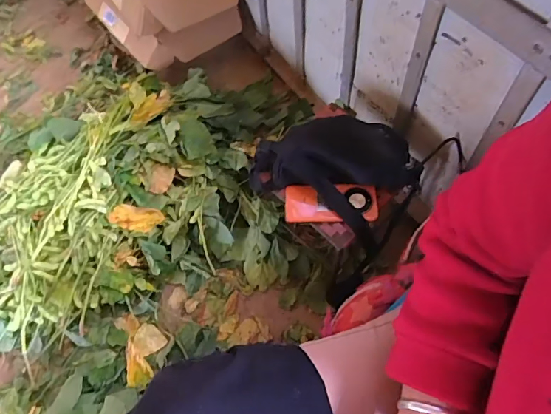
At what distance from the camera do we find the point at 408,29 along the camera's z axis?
673 mm

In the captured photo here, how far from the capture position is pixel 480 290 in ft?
1.22

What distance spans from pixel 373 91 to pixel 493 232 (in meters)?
0.58

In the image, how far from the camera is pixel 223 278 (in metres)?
0.93

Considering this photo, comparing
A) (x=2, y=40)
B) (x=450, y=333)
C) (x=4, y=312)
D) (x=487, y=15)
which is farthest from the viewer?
(x=2, y=40)

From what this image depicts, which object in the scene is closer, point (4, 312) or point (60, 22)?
point (4, 312)

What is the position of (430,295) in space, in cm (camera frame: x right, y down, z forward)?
(14.0, 8.0, 38.0)

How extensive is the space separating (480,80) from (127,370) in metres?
0.79

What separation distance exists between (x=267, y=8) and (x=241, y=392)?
0.96m

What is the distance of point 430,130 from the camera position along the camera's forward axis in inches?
29.48

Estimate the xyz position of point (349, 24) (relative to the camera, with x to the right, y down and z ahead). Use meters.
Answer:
(0.140, -0.344, 0.796)

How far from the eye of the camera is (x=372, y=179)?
715 mm

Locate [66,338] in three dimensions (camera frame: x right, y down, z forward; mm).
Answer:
(-429, 269, 864)

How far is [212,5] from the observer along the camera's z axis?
104.5 cm

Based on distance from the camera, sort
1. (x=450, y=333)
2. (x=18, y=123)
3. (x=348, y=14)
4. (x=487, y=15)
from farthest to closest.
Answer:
(x=18, y=123) → (x=348, y=14) → (x=487, y=15) → (x=450, y=333)

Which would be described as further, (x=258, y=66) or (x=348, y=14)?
(x=258, y=66)

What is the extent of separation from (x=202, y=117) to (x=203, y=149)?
3.97 inches

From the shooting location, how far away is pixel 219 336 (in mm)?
871

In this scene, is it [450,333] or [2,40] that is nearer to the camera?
[450,333]

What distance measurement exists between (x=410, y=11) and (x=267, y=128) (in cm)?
49.4

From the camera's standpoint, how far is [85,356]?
0.86m

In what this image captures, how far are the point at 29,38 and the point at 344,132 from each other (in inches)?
43.73

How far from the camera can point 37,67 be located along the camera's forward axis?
1.25 m
